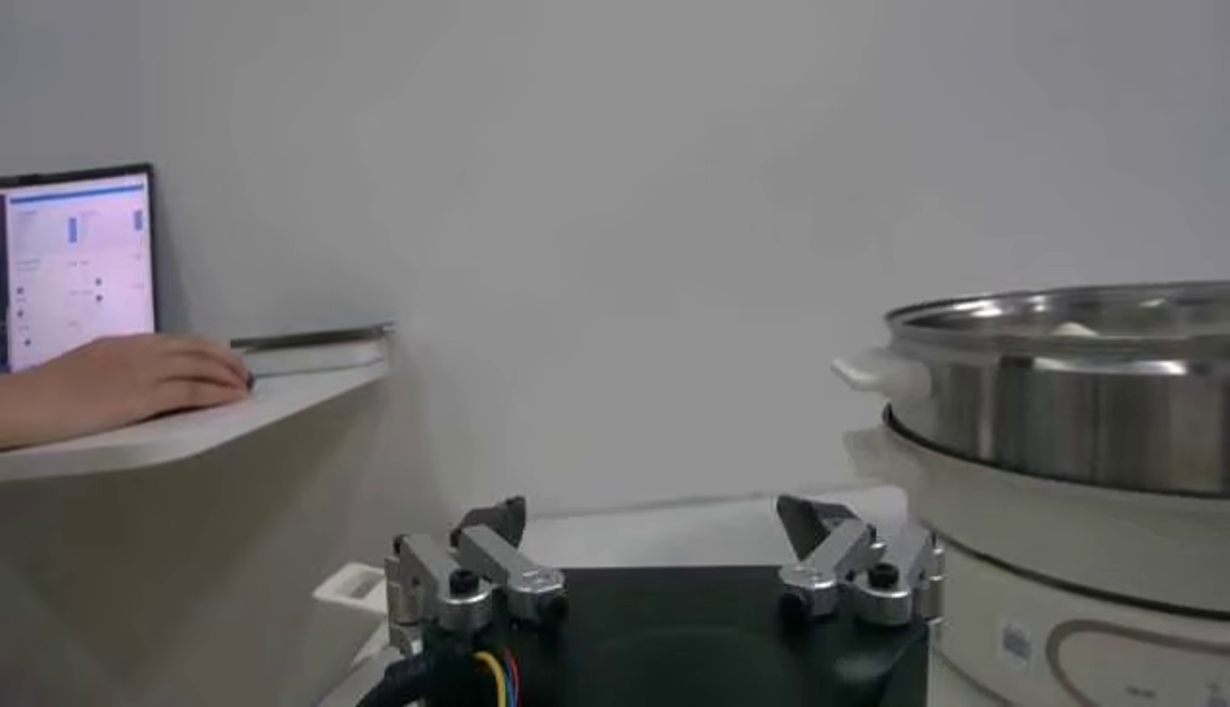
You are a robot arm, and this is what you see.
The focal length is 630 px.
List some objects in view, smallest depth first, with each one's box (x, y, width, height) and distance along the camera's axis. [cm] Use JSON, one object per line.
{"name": "white electric steamer pot", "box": [834, 282, 396, 425], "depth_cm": 30.3}
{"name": "book", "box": [231, 325, 157, 53], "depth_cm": 65.5}
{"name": "laptop", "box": [0, 165, 158, 206], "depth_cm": 68.9}

